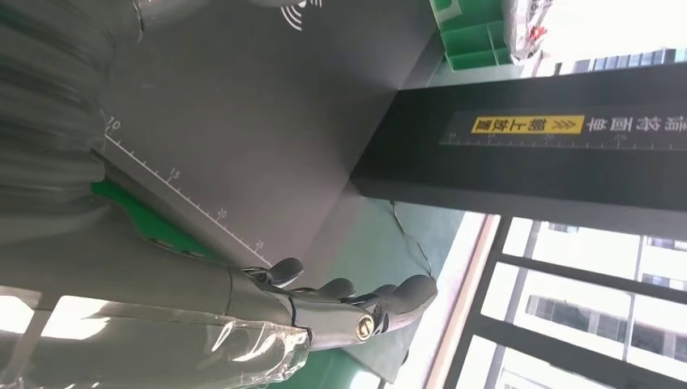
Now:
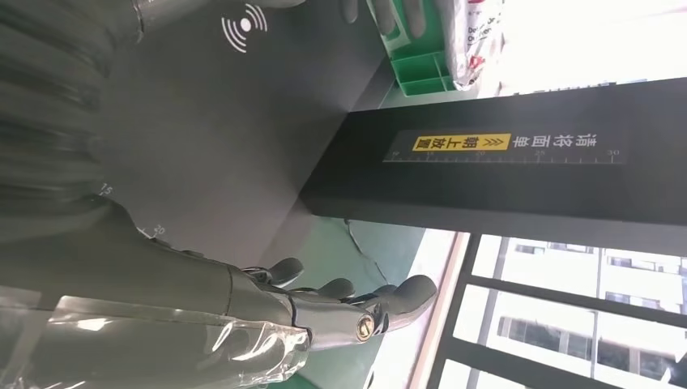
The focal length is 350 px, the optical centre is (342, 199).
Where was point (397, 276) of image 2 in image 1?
[437, 256]
